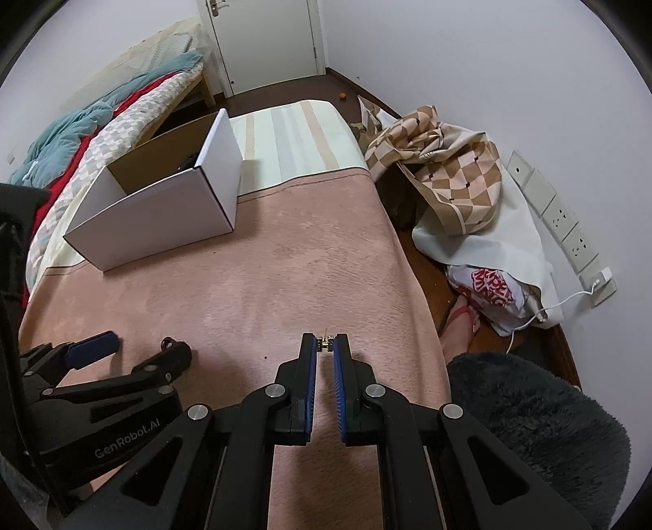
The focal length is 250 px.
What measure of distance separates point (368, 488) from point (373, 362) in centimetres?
7.7

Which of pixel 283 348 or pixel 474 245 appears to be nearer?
pixel 283 348

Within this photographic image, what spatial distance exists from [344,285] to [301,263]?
35mm

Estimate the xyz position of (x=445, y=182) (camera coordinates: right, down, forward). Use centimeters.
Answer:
(31.0, -24.3, 55.8)

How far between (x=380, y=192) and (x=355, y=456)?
63.5 cm

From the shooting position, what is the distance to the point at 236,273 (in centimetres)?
18.0

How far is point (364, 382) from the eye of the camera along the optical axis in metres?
0.085

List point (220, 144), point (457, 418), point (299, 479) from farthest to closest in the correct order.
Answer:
point (220, 144), point (299, 479), point (457, 418)

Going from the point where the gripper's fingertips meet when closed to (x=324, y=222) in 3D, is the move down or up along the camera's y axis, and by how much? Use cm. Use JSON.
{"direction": "up", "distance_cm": 8.0}

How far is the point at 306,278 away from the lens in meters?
0.172

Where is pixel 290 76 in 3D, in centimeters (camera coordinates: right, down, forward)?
(-30.3, -180.4, 171.0)

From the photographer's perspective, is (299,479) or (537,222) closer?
(299,479)

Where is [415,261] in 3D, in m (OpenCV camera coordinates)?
(0.255, -0.045, 0.677)

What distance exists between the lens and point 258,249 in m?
0.189

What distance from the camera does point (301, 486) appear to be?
104 millimetres

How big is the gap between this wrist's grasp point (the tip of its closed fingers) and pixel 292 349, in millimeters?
29

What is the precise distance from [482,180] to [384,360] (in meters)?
0.564

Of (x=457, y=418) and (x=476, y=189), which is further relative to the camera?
(x=476, y=189)

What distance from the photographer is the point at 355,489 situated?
100mm

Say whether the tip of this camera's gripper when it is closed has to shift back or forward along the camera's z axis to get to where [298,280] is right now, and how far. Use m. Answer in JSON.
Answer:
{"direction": "forward", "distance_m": 0.042}

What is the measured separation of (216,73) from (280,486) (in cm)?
248.2

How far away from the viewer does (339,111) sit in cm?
124.1

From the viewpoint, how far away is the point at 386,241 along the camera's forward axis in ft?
0.604

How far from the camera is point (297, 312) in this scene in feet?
0.524

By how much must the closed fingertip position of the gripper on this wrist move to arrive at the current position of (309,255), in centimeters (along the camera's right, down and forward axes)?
(-1.2, -5.2, 5.2)

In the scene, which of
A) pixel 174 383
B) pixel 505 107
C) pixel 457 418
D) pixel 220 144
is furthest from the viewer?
pixel 505 107

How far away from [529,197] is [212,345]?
0.738 meters
